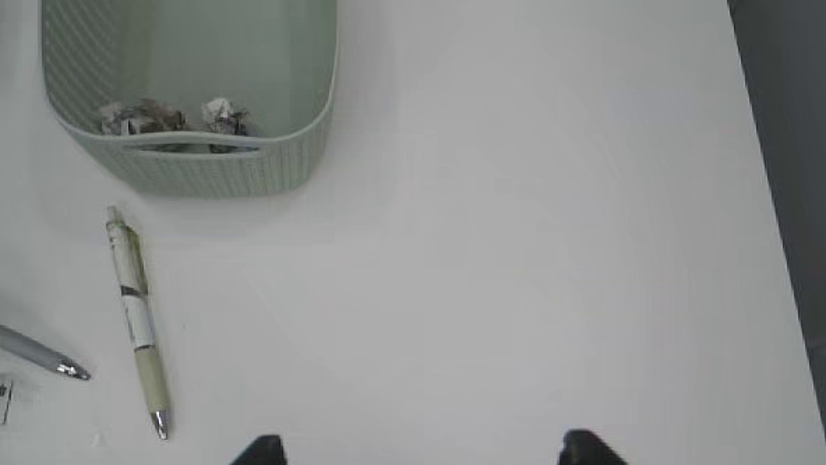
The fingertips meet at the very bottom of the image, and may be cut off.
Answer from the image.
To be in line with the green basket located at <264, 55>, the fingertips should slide 10.1 cm to the left.
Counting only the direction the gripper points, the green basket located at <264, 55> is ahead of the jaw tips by 41.2 cm.
